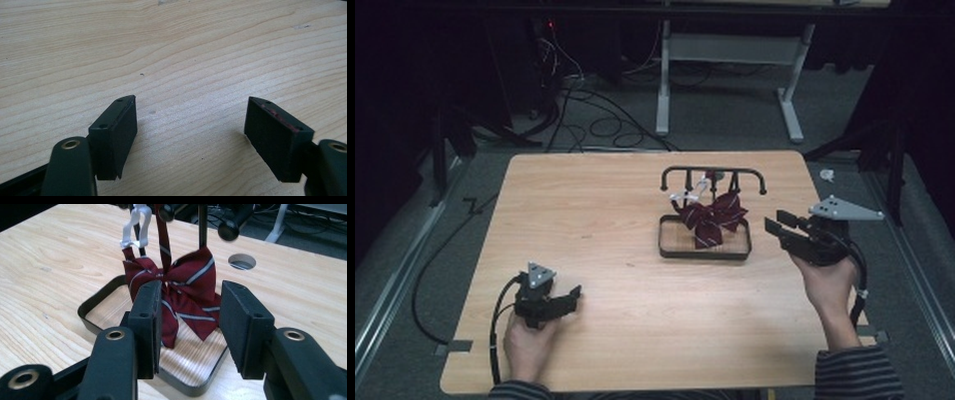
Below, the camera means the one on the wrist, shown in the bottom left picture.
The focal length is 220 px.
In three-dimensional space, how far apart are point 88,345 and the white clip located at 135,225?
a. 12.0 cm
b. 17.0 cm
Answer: b.
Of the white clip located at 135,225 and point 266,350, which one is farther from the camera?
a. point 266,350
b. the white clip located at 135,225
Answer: b.
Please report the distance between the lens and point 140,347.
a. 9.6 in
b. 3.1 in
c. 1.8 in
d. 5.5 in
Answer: b.
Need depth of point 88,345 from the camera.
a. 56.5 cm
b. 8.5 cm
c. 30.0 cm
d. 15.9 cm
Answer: c.
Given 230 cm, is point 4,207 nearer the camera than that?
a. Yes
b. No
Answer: a.
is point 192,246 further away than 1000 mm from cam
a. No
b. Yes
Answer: a.
